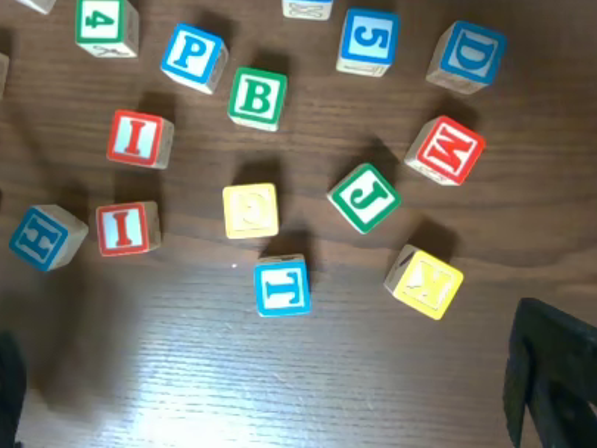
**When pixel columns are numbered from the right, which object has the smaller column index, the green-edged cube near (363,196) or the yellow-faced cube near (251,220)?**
the green-edged cube

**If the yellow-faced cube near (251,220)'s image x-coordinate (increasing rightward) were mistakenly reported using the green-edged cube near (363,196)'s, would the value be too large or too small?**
too large

